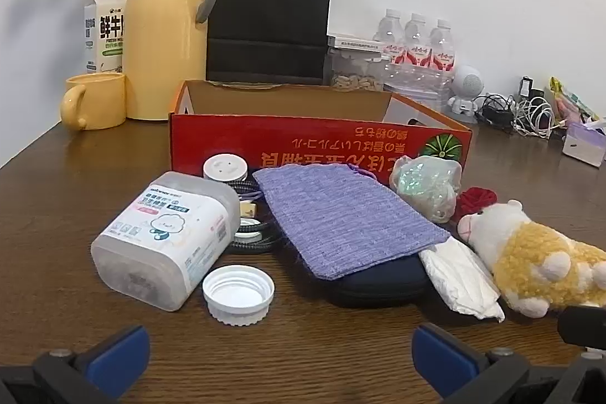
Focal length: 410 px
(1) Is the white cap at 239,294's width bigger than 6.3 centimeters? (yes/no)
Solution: No
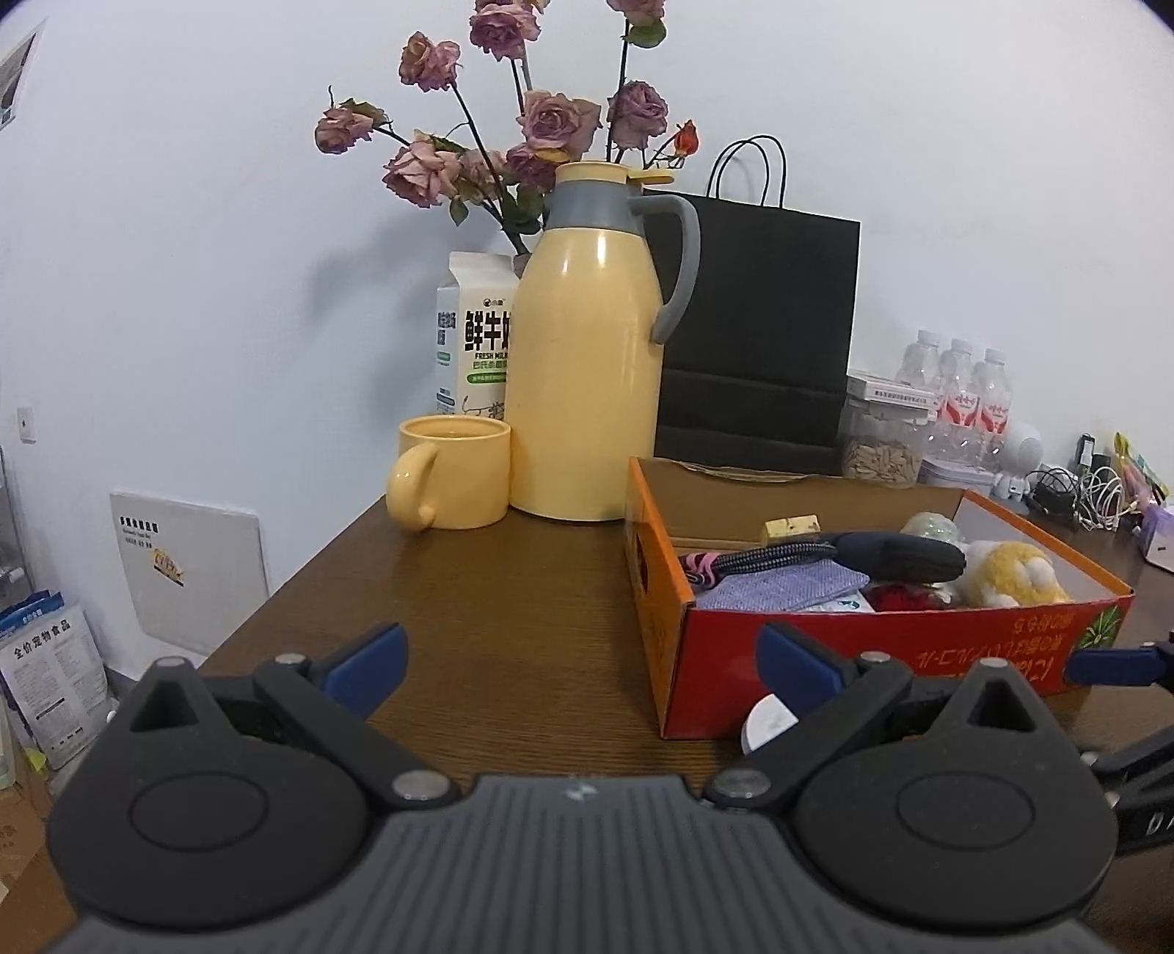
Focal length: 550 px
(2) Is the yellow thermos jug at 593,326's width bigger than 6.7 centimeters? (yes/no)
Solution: Yes
